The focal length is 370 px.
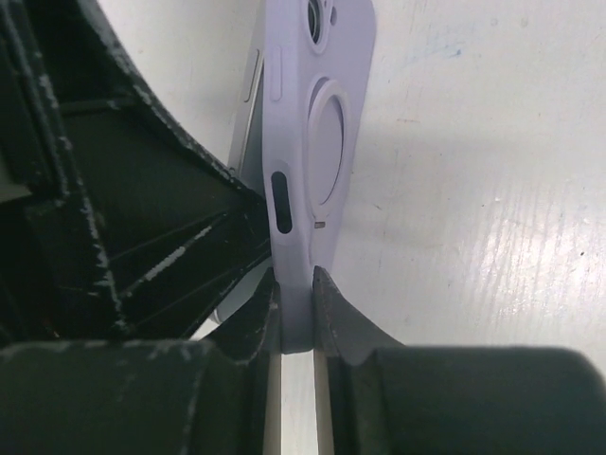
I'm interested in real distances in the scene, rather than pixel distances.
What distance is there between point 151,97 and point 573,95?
16.4cm

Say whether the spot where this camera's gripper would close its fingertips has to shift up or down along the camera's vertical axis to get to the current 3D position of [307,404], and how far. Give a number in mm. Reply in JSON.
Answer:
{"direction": "down", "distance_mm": 72}

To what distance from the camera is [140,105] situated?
0.07m

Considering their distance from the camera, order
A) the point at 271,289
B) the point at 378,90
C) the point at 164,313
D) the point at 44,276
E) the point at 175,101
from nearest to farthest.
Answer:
the point at 44,276, the point at 164,313, the point at 271,289, the point at 378,90, the point at 175,101

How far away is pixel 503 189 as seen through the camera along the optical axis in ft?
0.52

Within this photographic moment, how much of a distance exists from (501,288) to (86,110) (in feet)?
0.54

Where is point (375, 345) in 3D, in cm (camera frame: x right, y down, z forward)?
(1.4, 2.3, 7.5)

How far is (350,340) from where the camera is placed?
0.08 m

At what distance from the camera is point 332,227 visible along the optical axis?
0.574 ft

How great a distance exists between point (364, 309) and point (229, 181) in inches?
4.07

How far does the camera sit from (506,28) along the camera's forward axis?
157 millimetres

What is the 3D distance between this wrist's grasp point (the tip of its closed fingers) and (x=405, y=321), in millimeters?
61

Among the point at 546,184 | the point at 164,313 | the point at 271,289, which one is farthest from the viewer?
the point at 546,184

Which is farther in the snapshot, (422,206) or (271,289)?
(422,206)

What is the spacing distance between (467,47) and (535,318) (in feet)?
0.40

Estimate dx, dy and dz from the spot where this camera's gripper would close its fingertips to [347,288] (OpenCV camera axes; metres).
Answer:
(0.023, 0.010, 0.034)

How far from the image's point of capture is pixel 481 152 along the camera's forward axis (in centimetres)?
16.2

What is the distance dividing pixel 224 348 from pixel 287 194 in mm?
56

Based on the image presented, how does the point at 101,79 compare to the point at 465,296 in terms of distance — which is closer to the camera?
the point at 101,79

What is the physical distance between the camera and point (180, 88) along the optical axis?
0.694 feet

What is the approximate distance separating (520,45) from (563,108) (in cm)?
3.3

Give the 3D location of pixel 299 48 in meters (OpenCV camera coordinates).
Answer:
(-0.001, -0.054, 0.109)

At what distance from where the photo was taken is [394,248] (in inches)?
6.90

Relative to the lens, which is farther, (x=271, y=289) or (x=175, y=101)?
(x=175, y=101)

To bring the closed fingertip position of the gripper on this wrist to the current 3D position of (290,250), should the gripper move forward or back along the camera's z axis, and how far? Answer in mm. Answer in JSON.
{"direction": "back", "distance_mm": 29}

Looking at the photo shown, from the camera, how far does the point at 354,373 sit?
0.140 feet

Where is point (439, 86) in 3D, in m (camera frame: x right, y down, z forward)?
(0.062, -0.066, 0.167)
